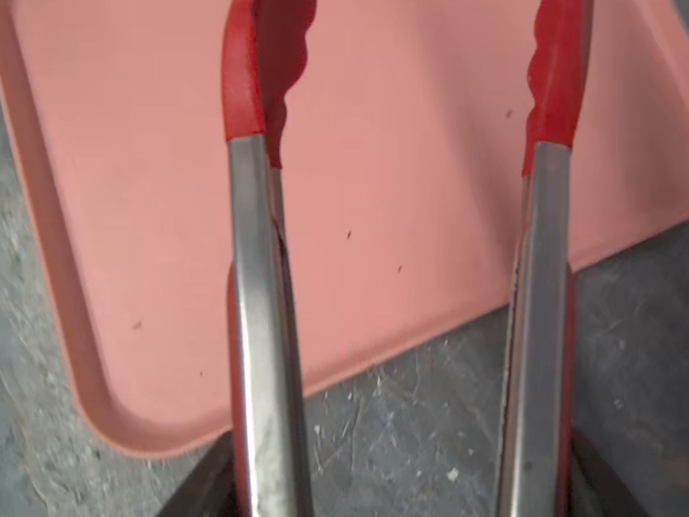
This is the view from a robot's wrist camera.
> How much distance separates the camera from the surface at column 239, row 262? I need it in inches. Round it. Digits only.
3
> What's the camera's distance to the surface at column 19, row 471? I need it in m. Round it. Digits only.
0.24
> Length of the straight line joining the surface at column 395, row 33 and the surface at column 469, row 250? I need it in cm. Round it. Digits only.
10
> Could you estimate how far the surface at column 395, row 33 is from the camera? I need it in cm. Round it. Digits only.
25
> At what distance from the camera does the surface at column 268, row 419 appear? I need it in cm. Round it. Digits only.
8
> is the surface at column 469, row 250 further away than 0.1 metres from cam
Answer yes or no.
yes
